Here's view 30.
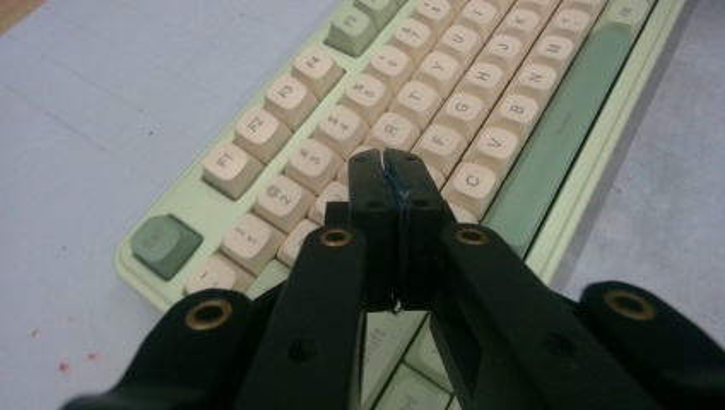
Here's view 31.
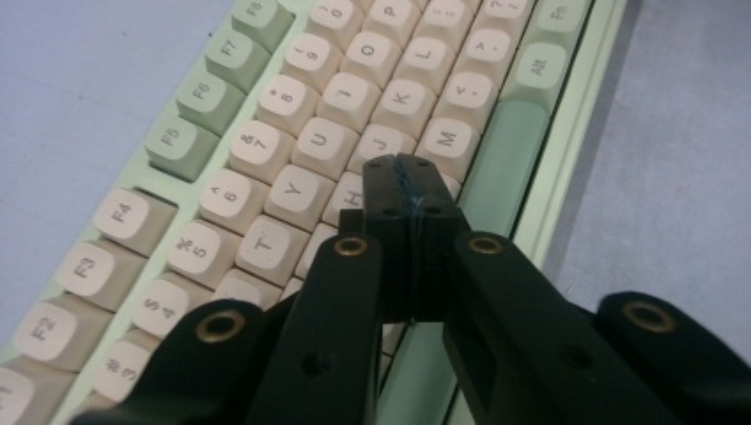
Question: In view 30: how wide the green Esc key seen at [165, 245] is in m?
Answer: 0.020

